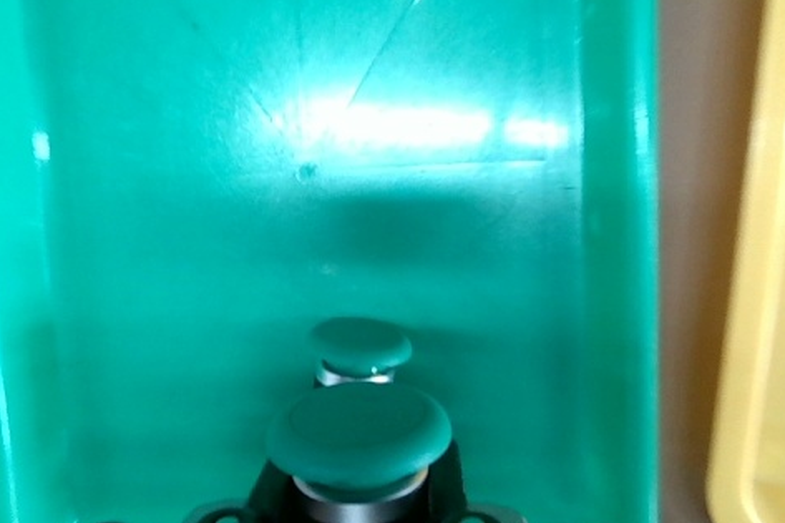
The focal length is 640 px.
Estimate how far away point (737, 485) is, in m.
0.237
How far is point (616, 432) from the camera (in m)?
0.246
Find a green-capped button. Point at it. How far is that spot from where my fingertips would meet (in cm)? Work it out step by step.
Where the fingertips would meet: at (370, 478), depth ~ 16.4 cm
Green-capped button: at (357, 435), depth ~ 13.5 cm
Ahead = object depth - fingertip depth = 13.5 - 16.4 = -2.9 cm
Right of the fingertips ~ -0.1 cm
Down from the fingertips ~ -2.0 cm
Straight-line distance = sqrt(ahead**2 + right**2 + down**2) = sqrt((-2.9)**2 + (-0.1)**2 + (-2.0)**2) = 3.5 cm
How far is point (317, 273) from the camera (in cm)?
25.2
